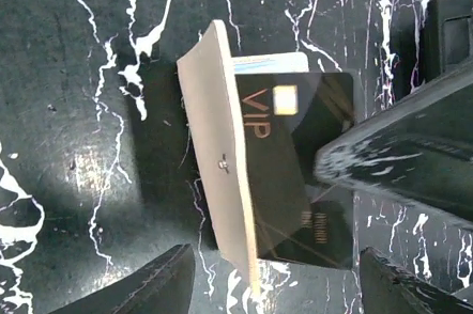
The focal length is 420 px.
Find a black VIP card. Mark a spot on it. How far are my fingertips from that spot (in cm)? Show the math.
Where the fingertips would meet: at (274, 254), depth ≈ 14.9 cm
Black VIP card: at (295, 113), depth ≈ 17.2 cm
Forward = object depth − fingertip depth = 17.2 − 14.9 = 2.3 cm
Right of the fingertips ≈ 0.9 cm
Down from the fingertips ≈ -5.5 cm
Straight-line distance = √(forward² + right² + down²) = √(2.3² + 0.9² + (-5.5)²) = 6.0 cm
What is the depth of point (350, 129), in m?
0.16
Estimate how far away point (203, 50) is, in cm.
17.1
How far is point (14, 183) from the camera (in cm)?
17.6
